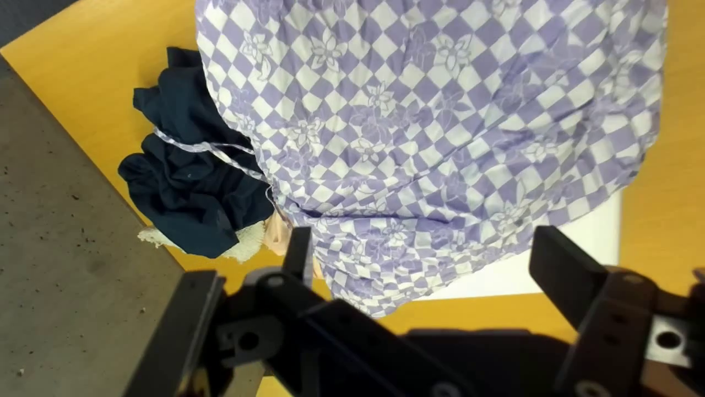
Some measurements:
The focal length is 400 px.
depth of pixel (458,359) ... 9 cm
distance from camera to pixel (561,137) ... 27 cm
pixel (234,189)-pixel (142,305) closer to camera ... pixel (234,189)
depth order pixel (109,64) vs pixel (440,259) - farther ... pixel (109,64)
pixel (114,355) camera depth ... 60 cm
pixel (458,359) to pixel (109,64) dist ... 58 cm
